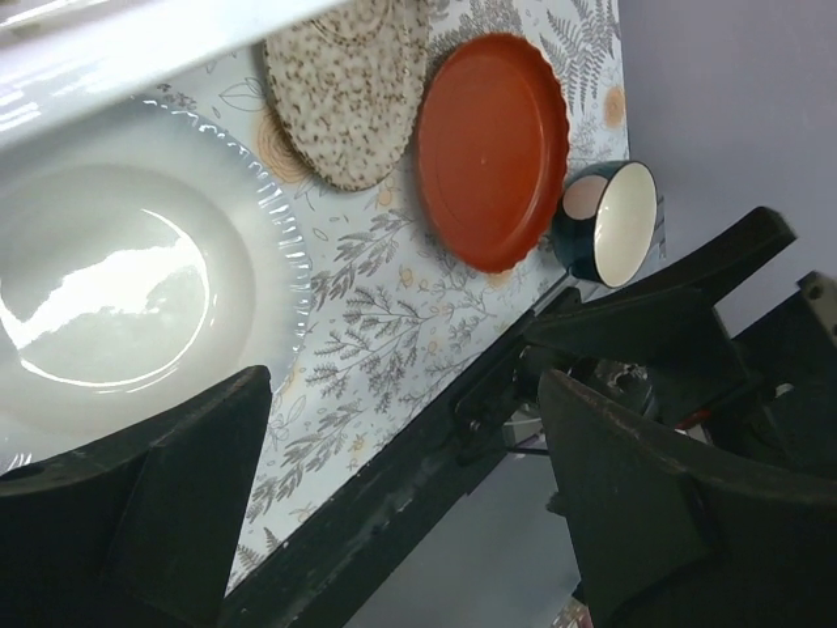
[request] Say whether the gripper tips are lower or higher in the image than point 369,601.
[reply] higher
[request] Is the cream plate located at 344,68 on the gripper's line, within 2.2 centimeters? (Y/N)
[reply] N
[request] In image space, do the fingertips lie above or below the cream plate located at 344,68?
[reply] below
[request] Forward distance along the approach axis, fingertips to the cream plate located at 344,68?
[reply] 22.1 centimeters
